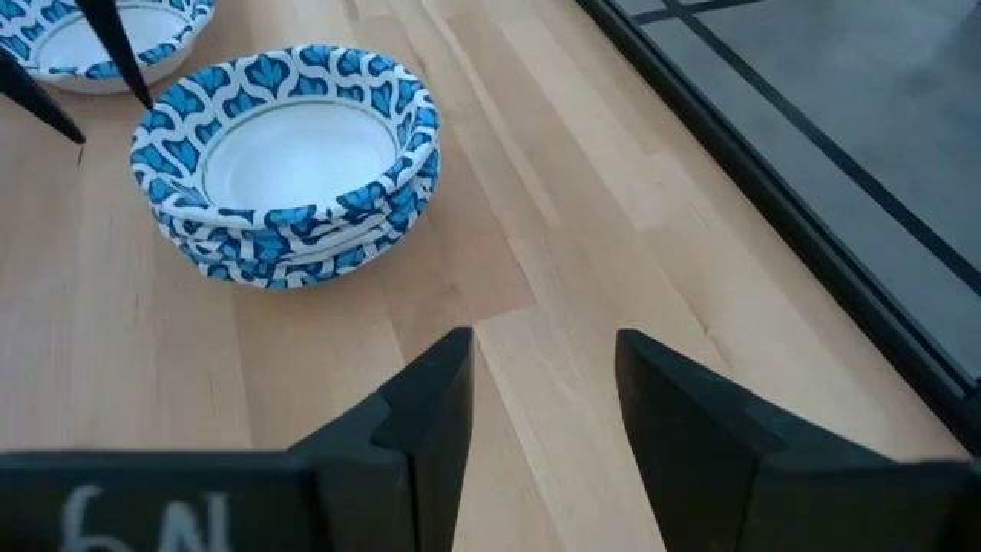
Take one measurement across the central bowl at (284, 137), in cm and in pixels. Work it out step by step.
Physical span ≈ 17.0 cm
Edge pixels: (133, 144), (439, 130)
Apparent span = √((439 − 133)² + (144 − 130)²) = 306 px
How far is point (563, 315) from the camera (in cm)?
30.8
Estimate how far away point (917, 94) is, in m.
1.875
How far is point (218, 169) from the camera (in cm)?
32.6
